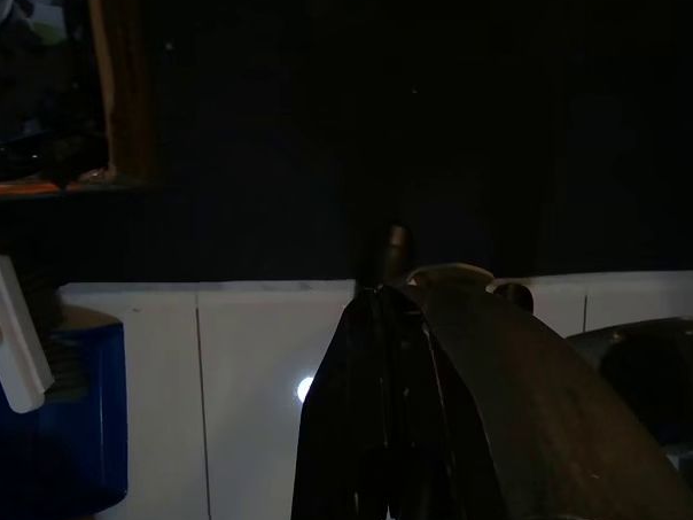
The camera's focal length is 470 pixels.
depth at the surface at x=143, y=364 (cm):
63.7
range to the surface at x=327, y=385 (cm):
7.7
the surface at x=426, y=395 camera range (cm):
7.3
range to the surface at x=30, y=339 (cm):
52.9
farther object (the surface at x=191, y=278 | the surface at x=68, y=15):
surface at x=191, y=278
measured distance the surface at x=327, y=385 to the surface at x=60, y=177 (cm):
45.6
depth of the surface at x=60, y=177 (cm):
43.6
